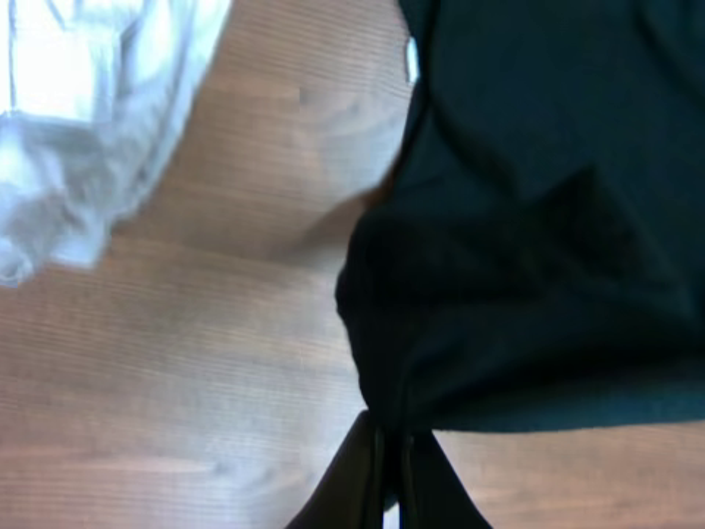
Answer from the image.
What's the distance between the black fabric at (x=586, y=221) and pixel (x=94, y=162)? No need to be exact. Somewhere around 318 mm.
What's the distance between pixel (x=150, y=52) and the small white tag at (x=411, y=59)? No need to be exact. Somewhere around 162 mm.
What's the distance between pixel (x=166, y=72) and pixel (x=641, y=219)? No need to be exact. Somewhere around 338 mm.
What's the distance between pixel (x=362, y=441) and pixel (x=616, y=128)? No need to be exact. Somewhere around 349 mm.
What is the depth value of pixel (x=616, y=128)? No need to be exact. It's 337 mm away.
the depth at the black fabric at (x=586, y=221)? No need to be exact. It's roughly 339 mm from the lens.
